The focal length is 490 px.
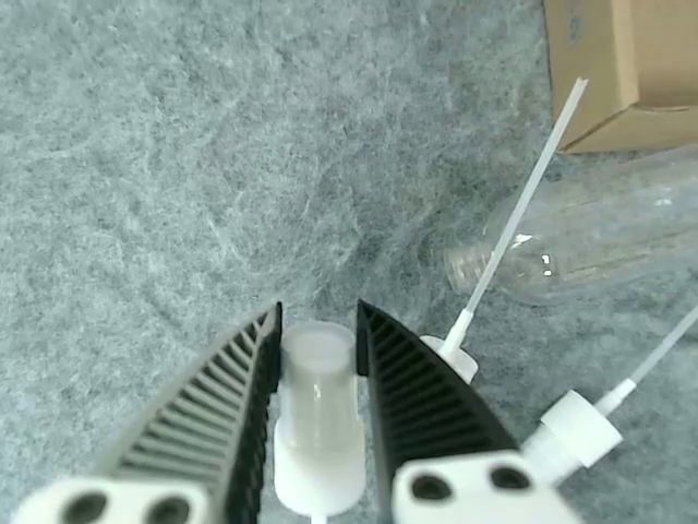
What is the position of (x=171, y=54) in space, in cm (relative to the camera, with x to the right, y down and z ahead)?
(-7.2, -8.6, 20.1)

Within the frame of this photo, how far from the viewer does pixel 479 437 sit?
86 millimetres

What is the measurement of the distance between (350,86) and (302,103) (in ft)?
0.066

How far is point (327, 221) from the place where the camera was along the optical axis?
19.3cm

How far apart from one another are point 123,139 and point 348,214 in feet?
0.318

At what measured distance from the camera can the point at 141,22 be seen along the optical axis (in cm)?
20.3

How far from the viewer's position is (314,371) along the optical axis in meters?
0.123

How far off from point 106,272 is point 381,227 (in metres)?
0.112

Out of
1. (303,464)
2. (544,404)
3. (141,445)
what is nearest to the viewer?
(141,445)

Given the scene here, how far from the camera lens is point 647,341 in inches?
7.20

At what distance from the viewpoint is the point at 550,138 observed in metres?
0.188

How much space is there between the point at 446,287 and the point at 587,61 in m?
0.092

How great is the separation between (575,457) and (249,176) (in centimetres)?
15.9

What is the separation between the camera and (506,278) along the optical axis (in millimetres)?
188

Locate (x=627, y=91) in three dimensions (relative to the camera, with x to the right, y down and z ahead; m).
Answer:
(0.088, -0.054, 0.154)

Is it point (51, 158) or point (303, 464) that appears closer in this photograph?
point (303, 464)

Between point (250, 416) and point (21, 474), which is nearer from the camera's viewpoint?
point (250, 416)

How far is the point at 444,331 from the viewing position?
188 millimetres

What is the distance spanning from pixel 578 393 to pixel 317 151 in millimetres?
135

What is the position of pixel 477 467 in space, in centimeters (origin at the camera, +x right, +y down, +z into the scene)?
(2.0, 3.1, 7.7)

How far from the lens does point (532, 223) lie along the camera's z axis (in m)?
0.188

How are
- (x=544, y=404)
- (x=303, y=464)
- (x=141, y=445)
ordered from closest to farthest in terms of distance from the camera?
1. (x=141, y=445)
2. (x=303, y=464)
3. (x=544, y=404)
